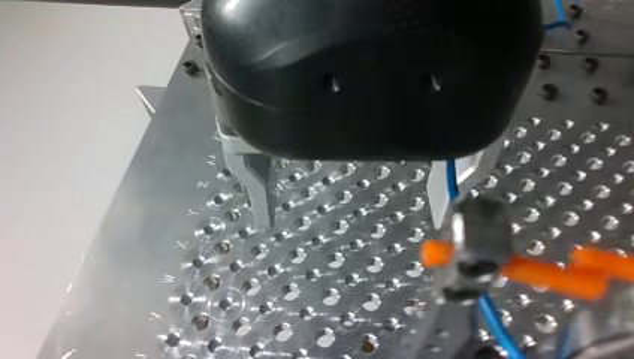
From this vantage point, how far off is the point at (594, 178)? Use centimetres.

25.6cm

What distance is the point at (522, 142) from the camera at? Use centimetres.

27.3cm

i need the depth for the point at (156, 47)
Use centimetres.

43.5cm

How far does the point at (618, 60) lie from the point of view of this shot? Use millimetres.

311mm

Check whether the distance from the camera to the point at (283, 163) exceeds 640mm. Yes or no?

no

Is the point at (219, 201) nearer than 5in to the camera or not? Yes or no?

no

